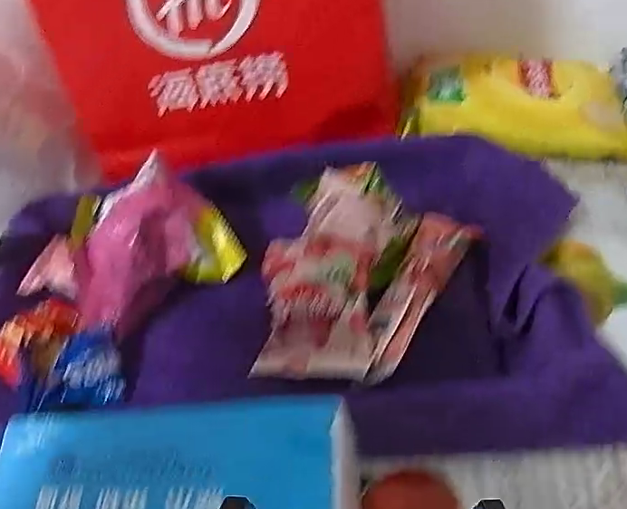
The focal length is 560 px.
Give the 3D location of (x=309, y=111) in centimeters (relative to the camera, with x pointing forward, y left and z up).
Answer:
(37.0, 0.4, 9.7)

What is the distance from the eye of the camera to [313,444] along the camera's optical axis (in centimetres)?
18.2

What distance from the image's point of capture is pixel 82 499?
7.03 inches

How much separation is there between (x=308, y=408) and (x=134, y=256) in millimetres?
159

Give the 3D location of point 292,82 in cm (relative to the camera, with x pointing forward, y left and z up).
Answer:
(35.7, 1.5, 11.4)

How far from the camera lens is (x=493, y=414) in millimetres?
212

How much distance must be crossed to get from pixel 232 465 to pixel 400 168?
0.797 ft

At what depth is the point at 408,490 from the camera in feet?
0.721

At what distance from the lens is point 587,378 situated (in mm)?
211

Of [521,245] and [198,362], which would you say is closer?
[521,245]

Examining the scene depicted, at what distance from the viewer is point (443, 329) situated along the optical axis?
27.4 cm

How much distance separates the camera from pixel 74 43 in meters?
0.346

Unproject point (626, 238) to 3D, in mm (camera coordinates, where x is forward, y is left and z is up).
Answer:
(307, -191, 17)

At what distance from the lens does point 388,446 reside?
226 mm

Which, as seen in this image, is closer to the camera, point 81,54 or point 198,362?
point 198,362

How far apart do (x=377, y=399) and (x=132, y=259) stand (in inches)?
6.52

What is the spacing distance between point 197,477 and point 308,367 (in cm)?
9.6

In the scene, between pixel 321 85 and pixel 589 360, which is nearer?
pixel 589 360

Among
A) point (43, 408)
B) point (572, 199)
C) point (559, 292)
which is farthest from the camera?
point (572, 199)

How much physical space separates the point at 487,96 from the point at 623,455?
26.6cm

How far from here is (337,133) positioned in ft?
1.237

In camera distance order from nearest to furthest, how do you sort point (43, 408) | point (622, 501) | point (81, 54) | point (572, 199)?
1. point (622, 501)
2. point (43, 408)
3. point (572, 199)
4. point (81, 54)

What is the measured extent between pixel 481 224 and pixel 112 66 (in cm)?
26.6
